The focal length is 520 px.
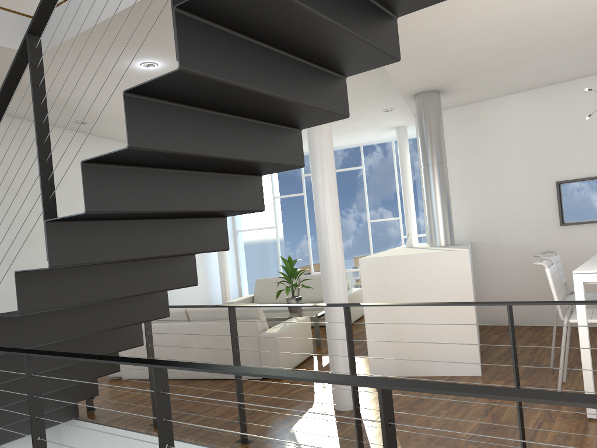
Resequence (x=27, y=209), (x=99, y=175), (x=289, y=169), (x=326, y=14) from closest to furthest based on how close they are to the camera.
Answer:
1. (x=326, y=14)
2. (x=99, y=175)
3. (x=289, y=169)
4. (x=27, y=209)

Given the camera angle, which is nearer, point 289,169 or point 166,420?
point 166,420

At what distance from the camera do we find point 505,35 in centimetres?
334

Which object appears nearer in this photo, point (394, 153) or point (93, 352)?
point (93, 352)

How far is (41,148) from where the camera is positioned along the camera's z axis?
1.82 m

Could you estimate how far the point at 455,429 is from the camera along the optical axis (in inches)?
101

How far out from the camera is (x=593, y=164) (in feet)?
14.9

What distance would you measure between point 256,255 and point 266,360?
498cm

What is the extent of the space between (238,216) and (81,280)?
674 cm

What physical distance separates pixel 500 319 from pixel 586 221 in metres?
1.20

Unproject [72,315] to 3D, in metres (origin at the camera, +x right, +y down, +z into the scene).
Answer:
(-1.04, 0.36, 2.37)

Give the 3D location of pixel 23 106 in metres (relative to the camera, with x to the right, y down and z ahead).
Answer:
(-2.39, -1.14, 4.49)

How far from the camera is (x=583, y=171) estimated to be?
15.1 feet

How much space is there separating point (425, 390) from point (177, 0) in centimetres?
117

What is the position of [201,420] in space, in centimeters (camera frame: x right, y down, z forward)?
(-58, 109, 307)

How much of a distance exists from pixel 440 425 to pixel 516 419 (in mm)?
381

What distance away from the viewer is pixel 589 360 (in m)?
2.51

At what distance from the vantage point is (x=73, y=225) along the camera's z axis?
1.89m

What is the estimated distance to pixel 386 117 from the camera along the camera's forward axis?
6.29 meters

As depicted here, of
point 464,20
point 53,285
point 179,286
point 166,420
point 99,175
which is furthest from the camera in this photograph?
point 464,20

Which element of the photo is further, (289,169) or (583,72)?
(583,72)

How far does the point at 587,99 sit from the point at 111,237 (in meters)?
4.31

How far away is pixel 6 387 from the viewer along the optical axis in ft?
8.45
